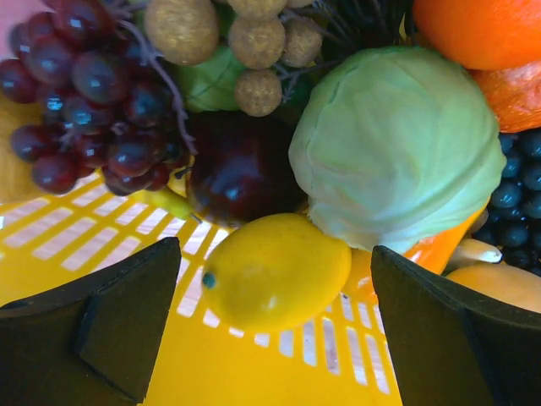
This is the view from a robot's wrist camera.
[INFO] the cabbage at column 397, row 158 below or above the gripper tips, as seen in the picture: above
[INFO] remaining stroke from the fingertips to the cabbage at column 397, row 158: 13 mm
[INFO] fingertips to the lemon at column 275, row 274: 13 mm
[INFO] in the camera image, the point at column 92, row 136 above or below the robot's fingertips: above
